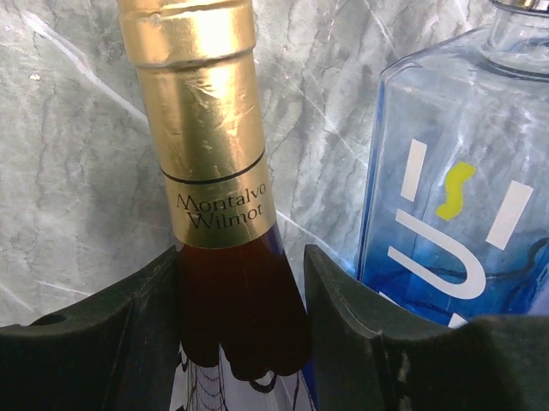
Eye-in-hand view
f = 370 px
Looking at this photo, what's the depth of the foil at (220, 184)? 9.0 centimeters.
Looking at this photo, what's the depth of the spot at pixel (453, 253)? 10.3 centimeters.
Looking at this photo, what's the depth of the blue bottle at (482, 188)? 8.9 centimeters.
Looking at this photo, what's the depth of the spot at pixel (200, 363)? 11.8 centimeters.
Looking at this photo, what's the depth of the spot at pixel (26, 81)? 10.3 centimeters.
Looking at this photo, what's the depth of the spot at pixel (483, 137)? 8.5 centimeters.
